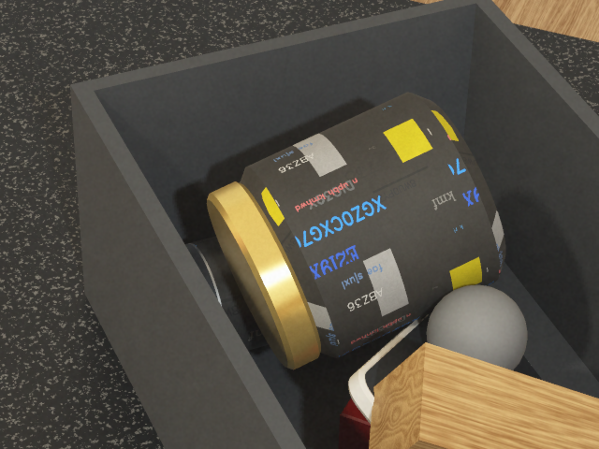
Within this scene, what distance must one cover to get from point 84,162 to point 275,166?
11.2 cm

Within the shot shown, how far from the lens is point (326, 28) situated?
856mm

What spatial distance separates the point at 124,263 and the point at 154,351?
1.62 inches

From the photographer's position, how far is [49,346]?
2.844 feet

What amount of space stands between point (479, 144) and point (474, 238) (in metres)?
0.167

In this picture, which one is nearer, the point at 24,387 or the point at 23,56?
the point at 24,387

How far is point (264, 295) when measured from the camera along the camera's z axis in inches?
28.96

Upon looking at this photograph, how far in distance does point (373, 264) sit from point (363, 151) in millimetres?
46

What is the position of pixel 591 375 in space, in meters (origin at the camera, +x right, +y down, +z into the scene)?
(0.131, 0.068, 0.855)

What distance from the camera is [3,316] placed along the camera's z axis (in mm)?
882

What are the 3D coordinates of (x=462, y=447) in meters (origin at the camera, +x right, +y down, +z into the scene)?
(0.057, 0.078, 0.665)

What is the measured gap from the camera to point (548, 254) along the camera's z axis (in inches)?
34.14

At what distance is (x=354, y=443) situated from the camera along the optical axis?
2.571ft

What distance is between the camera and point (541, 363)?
33.87 inches

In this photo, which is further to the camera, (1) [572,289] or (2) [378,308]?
(1) [572,289]

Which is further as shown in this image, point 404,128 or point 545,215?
point 545,215

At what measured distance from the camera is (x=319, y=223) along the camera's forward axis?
2.412ft
